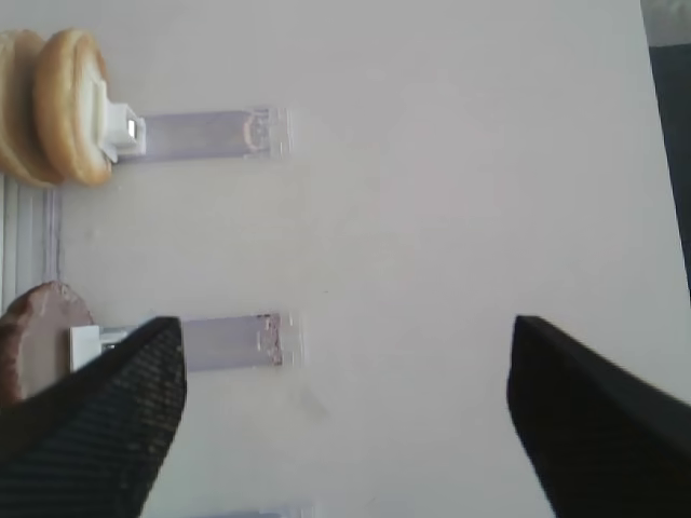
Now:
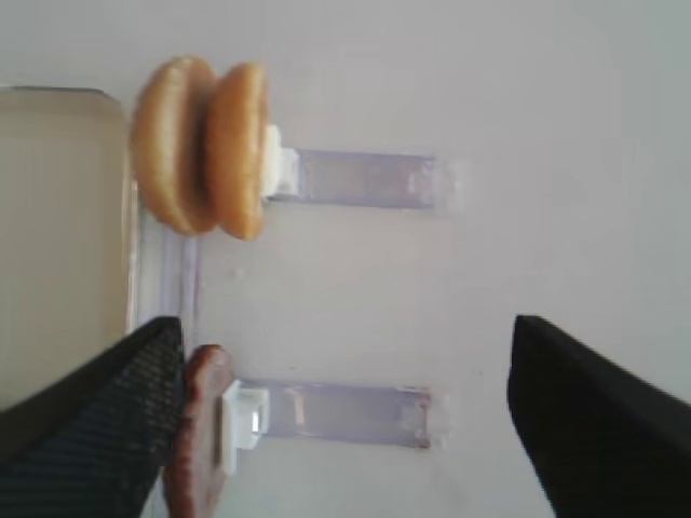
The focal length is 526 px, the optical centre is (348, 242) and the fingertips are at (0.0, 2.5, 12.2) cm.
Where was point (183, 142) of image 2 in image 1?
[11, 97]
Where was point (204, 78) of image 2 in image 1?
[33, 43]
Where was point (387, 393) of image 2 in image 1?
[241, 320]
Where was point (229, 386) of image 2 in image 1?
[84, 326]
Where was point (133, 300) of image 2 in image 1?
out of view
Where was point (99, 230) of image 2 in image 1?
out of view
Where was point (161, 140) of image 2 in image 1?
out of view
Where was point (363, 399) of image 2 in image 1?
[220, 330]
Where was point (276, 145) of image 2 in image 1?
[106, 100]
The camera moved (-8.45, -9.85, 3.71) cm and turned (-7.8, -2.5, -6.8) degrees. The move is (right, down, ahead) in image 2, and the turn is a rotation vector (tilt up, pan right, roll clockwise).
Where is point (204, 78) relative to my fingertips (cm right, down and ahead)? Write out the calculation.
Same point in image 1: (33, 43)
Lens distortion: small
Without the rotation = (33, 43) rotated by (7.8, 2.5, 6.8) degrees = (74, -75)
Parallax in y = -75 - 78 = -153 px
Pixels from centre = -75 - 242 = -317 px
Depth = (focal length · move down - pixels from centre · move ahead) / parallax = (526 · (-9.85) - (-317) · 3.71) / (-153) = (-5181.1 - (-1176.07)) / (-153) = -4005.03 / (-153) = 26.2 cm
Right of the camera = (x - centre x) · depth / focal length = (204 - 348) · 26.2 / 526 = -7.2 cm
Down from the camera = (y - centre y) · depth / focal length = (78 - 242) · 26.2 / 526 = -8.2 cm
From the fingertips = (right, down, depth) - fingertips = (-7.2, -8.2, 26.2) - (0.0, 2.5, 12.2) = (-7.2, -10.7, 14.0) cm
Between the fingers? no
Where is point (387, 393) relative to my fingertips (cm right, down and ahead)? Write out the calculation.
Same point in image 1: (241, 320)
Lens distortion: small
Without the rotation = (241, 320) rotated by (7.8, 2.5, 6.8) degrees = (261, 236)
Parallax in y = 236 - 393 = -157 px
Pixels from centre = 236 - 242 = -6 px
Depth = (focal length · move down - pixels from centre · move ahead) / parallax = (526 · (-9.85) - (-6) · 3.71) / (-157) = (-5181.1 - (-22.26)) / (-157) = -5158.84 / (-157) = 32.9 cm
Right of the camera = (x - centre x) · depth / focal length = (387 - 348) · 32.9 / 526 = 2.4 cm
Down from the camera = (y - centre y) · depth / focal length = (393 - 242) · 32.9 / 526 = 9.4 cm
From the fingertips = (right, down, depth) - fingertips = (2.4, 9.4, 32.9) - (0.0, 2.5, 12.2) = (2.4, 6.9, 20.7) cm
Between the fingers? no
